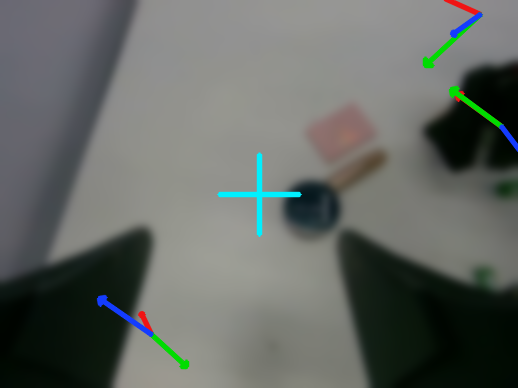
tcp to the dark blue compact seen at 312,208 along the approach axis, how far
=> ~134mm
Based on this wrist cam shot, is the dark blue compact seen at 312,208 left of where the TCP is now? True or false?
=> false
